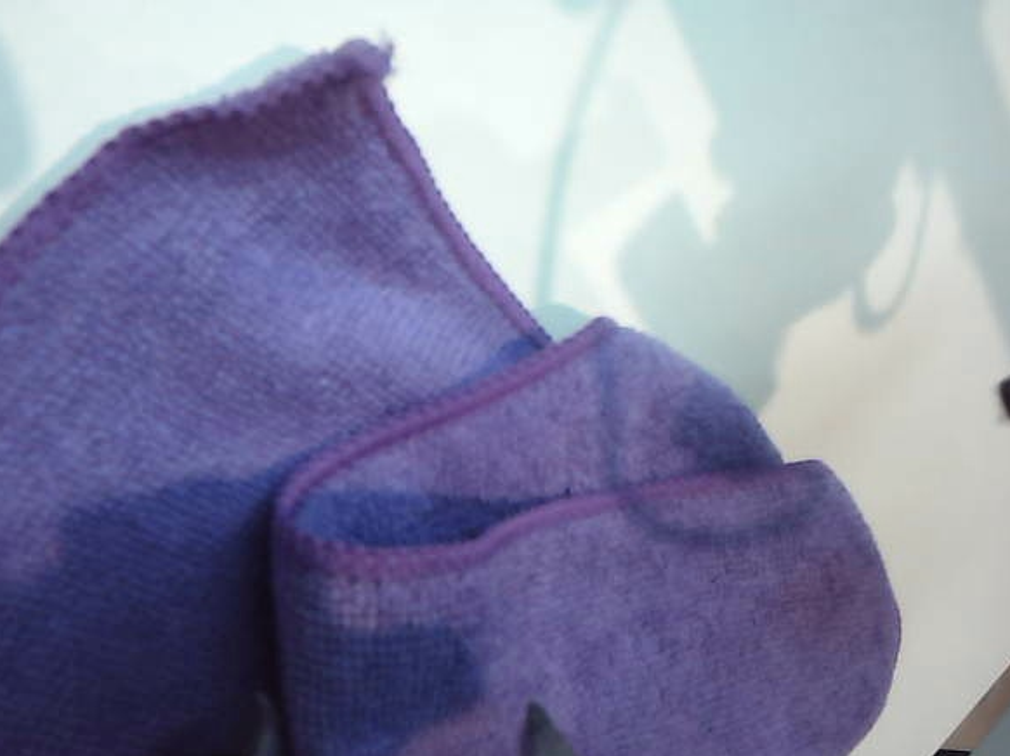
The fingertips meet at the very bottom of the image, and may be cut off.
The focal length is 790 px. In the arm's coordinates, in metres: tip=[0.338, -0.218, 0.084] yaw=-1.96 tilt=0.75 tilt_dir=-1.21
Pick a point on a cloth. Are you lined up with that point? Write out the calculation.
Cloth: at (169, 436)
Going straight down, the gripper lands at: (331, 682)
Offset right in the picture: about -0.017 m
Offset up in the picture: about 0.034 m
Picture right, in the arm's axes = (cos(yaw), sin(yaw)) = (cos(-1.96), sin(-1.96)) = (-0.379, -0.925)
Picture up, in the arm's axes = (-sin(yaw), cos(yaw)) = (0.925, -0.379)
Move = offset right * picture right + offset up * picture up = -0.017 * (-0.379, -0.925) + 0.034 * (0.925, -0.379) = (0.038, 0.003) m
Goal = tip + move = (0.338, -0.218) + (0.038, 0.003) = (0.376, -0.215) m
Length of the move = sqrt(0.038^2 + 0.003^2) = 0.038 m
Lined up (within 0.02 m)? 0.038 >= 0.02, so no
